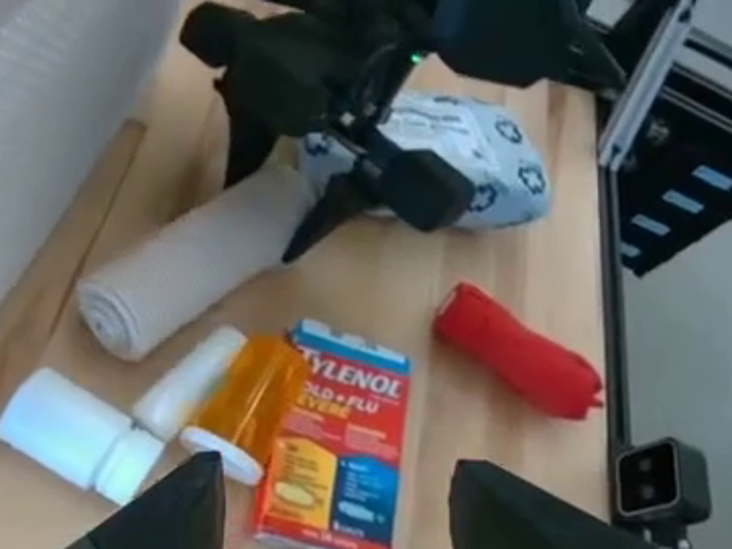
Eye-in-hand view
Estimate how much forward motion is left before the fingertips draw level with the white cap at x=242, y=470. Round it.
0.21 meters
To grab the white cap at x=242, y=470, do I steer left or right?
left
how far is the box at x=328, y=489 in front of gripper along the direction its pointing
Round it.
0.22 meters
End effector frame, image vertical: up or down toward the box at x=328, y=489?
down
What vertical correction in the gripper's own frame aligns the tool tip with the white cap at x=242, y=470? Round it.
0.11 meters down
